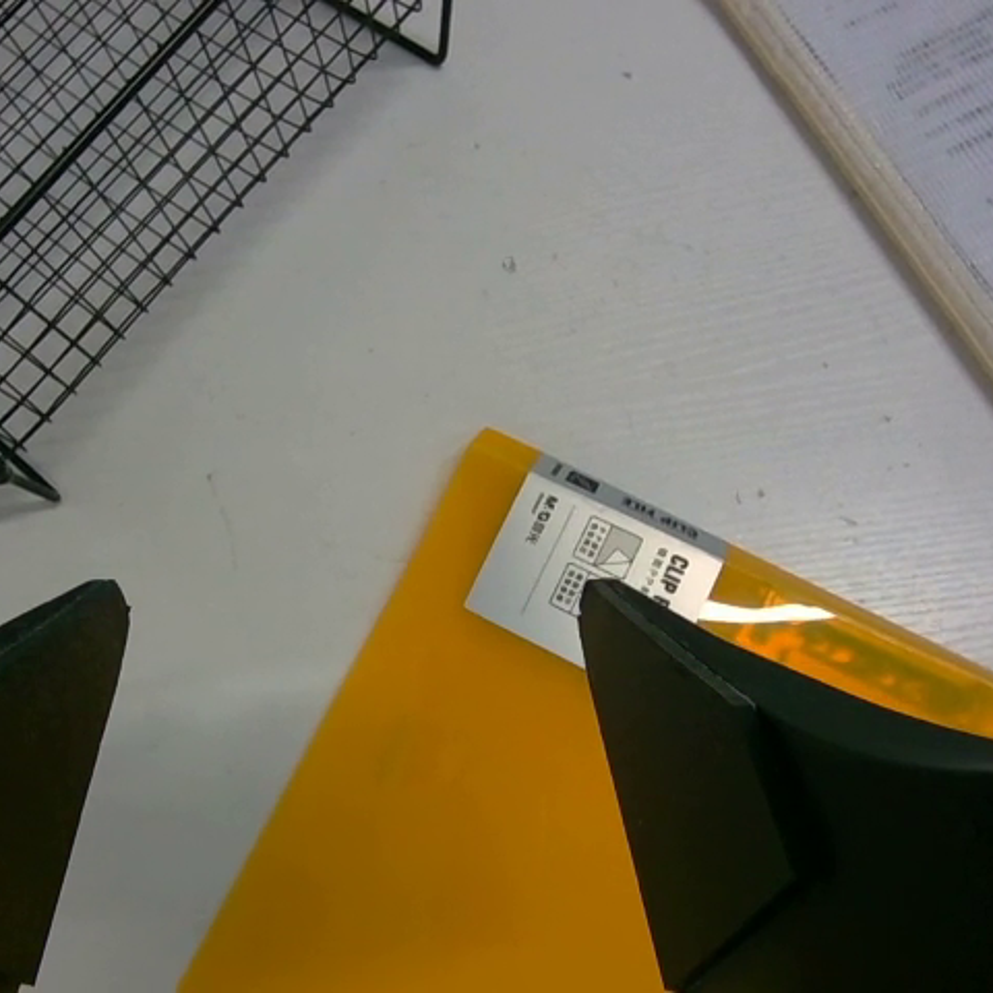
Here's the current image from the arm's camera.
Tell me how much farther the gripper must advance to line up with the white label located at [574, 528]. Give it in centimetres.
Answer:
8.4
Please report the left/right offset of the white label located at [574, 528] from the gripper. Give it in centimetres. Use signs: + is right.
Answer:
7.1
